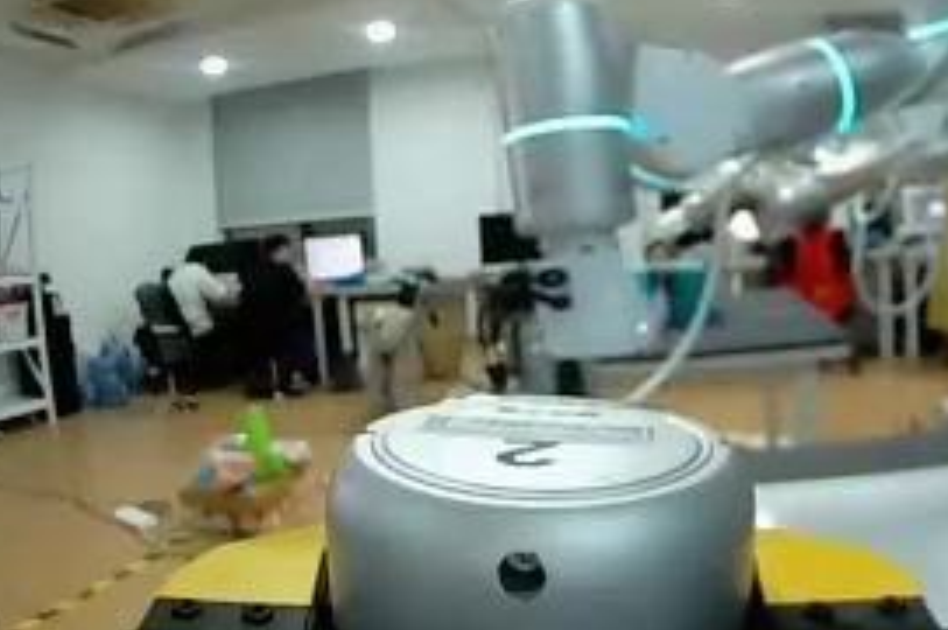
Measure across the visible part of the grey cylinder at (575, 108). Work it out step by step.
Physical size ≈ 9.3 cm
Edges: (506, 114), (628, 105)
Apparent size = sqrt((628 - 506)^2 + (114 - 105)^2) = 122 px
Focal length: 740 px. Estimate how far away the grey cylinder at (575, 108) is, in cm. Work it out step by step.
Distance from the camera = focal length * physical size / apparent size = 740 * 9.3 / 122 = 56.4 cm
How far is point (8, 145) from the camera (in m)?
4.036
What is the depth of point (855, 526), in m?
0.556
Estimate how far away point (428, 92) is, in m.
5.221
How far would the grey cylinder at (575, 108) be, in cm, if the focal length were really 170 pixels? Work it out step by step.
Distance from the camera = focal length * physical size / apparent size = 170 * 9.3 / 122 = 13.0 cm
